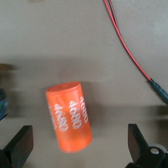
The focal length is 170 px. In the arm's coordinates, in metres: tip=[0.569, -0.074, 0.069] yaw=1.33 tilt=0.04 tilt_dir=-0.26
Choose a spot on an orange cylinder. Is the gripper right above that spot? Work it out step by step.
Orange cylinder: pixel (69, 116)
Spot straight below the gripper: (83, 109)
Error right in the picture ≈ -0.017 m
Error up in the picture ≈ -0.005 m
Picture right, in the arm's axes = (cos(yaw), sin(yaw)) = (cos(1.33), sin(1.33)) = (0.238, 0.971)
Picture up, in the arm's axes = (-sin(yaw), cos(yaw)) = (-0.971, 0.238)
Move = error right · picture right + error up · picture up = -0.017 · (0.238, 0.971) + (-0.005) · (-0.971, 0.238) = (0.001, -0.018) m
Target = tip + move = (0.569, -0.074) + (0.001, -0.018) = (0.570, -0.092) m
Distance to move = √(0.001² + (-0.018)²) = 0.018 m
Lined up (within 0.02 m)? 0.018 < 0.02, so yes
